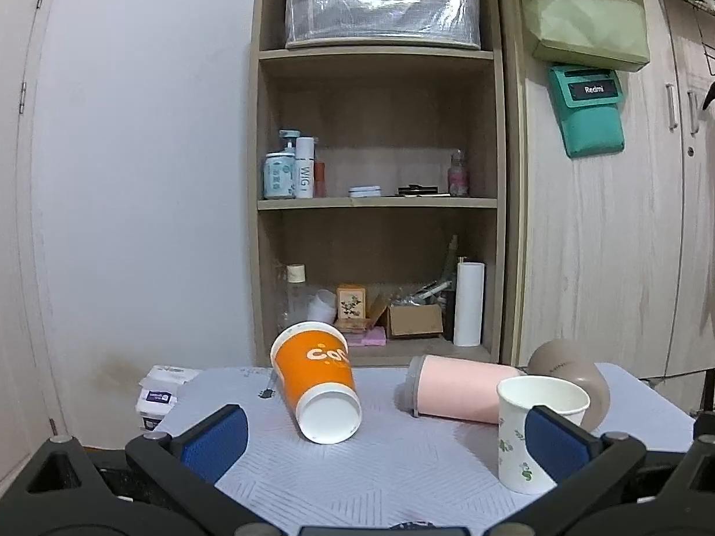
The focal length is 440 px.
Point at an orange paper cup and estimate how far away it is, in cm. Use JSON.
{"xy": [310, 359], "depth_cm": 41.8}
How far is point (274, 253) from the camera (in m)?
0.914
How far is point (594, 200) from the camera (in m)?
0.724
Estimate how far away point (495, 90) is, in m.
0.738
